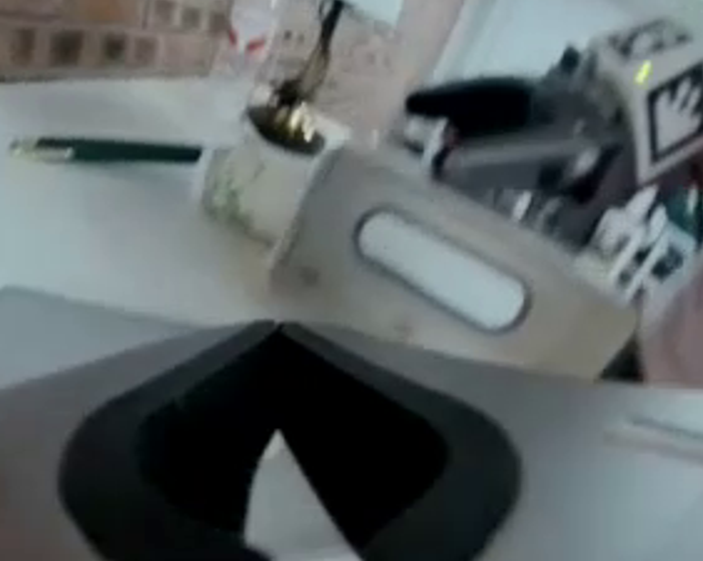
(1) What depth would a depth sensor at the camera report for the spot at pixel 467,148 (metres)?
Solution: 0.212 meters
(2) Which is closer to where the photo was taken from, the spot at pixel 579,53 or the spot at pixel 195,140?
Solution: the spot at pixel 579,53
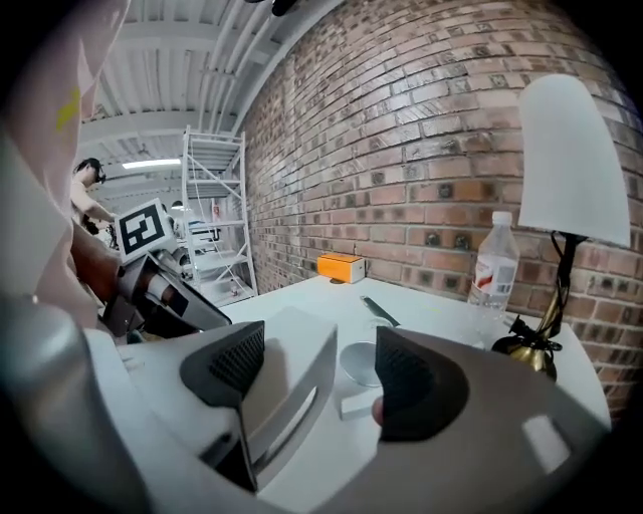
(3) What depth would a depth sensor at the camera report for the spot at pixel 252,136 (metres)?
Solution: 1.199 meters
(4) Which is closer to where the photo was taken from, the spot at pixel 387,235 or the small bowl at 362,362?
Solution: the small bowl at 362,362
